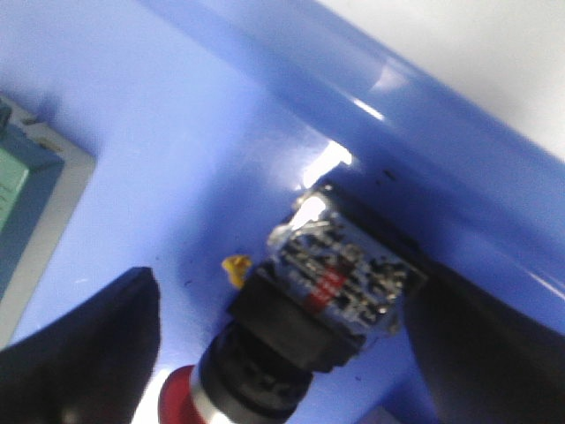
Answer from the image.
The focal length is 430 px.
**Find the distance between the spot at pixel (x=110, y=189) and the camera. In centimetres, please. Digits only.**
15.3

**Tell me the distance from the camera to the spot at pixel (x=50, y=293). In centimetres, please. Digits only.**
16.6

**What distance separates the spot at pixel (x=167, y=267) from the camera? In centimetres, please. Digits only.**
15.3

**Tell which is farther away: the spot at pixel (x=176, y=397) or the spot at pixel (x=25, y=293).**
spot at pixel (x=25, y=293)

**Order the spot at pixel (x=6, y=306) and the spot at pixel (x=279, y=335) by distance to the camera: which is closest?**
spot at pixel (x=279, y=335)

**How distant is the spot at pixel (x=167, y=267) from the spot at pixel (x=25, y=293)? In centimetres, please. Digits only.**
5.6

